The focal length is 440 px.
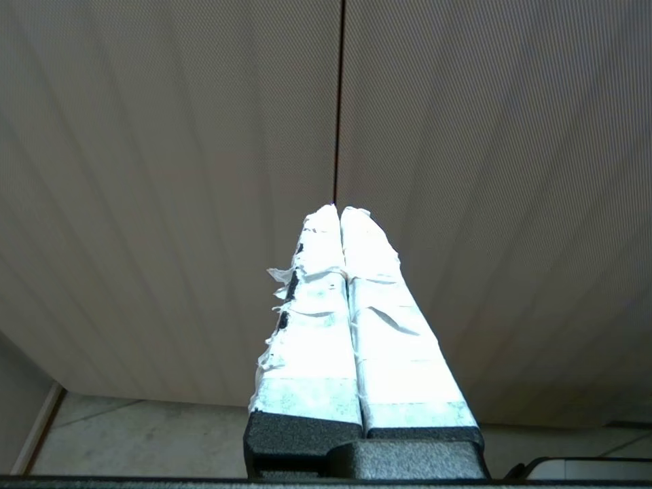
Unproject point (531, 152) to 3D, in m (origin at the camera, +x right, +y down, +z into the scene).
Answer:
(0.136, -0.061, 0.301)

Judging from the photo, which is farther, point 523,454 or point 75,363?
point 523,454

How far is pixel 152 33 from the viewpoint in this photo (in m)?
0.248

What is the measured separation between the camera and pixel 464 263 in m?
0.394

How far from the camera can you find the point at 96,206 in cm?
36.0

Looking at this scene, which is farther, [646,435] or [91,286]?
[646,435]

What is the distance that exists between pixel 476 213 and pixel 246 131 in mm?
184

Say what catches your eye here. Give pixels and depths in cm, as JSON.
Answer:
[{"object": "ribbed cabinet doors", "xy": [477, 170], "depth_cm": 31.4}]

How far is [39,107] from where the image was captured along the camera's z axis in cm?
28.9

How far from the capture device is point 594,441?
2.395 ft

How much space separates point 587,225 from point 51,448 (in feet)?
2.701

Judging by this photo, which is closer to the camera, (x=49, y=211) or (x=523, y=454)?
(x=49, y=211)

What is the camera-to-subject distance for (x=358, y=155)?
308mm

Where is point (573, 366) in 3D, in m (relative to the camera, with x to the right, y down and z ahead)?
(0.293, 0.145, 0.536)

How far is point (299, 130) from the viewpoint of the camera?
294 millimetres

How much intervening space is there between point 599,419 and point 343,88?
656 mm

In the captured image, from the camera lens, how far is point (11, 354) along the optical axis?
63.3cm

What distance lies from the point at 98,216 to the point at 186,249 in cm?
7.9
